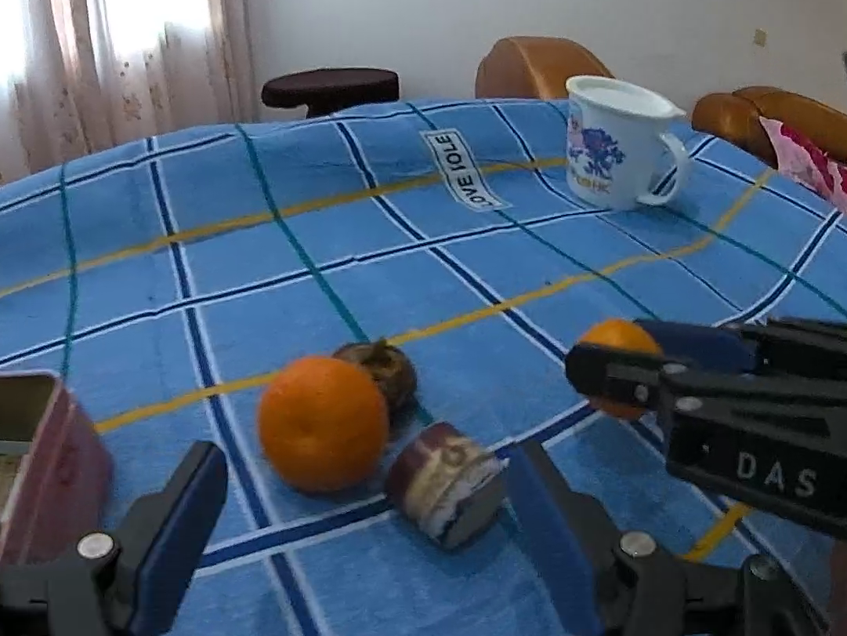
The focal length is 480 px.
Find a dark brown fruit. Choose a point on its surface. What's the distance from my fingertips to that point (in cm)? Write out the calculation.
Where the fingertips would meet: pixel (364, 449), depth ≈ 13.1 cm
Dark brown fruit: pixel (394, 374), depth ≈ 19.0 cm
Forward = object depth − fingertip depth = 19.0 − 13.1 = 5.9 cm
Right of the fingertips ≈ 1.2 cm
Down from the fingertips ≈ -1.5 cm
Distance = √(forward² + right² + down²) = √(5.9² + 1.2² + (-1.5)²) = 6.2 cm
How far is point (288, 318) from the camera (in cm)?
24.8
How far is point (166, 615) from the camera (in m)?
0.070
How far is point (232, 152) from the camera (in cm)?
33.8
